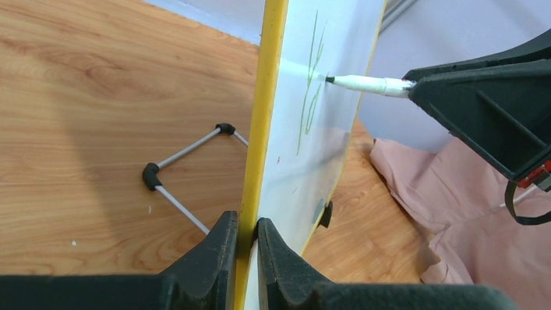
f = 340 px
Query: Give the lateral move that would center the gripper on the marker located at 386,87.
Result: 7.6 cm to the right
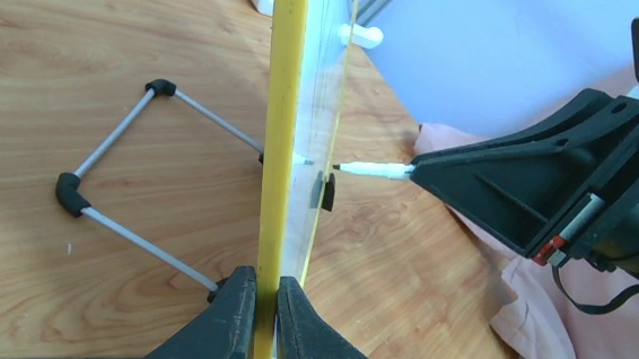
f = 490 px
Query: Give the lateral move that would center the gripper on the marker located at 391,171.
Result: 7.3 cm to the right
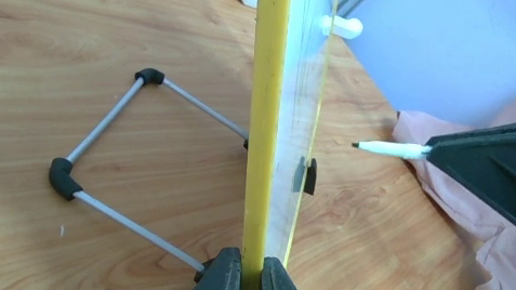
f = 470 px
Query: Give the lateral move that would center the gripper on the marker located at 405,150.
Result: 9.5 cm to the right
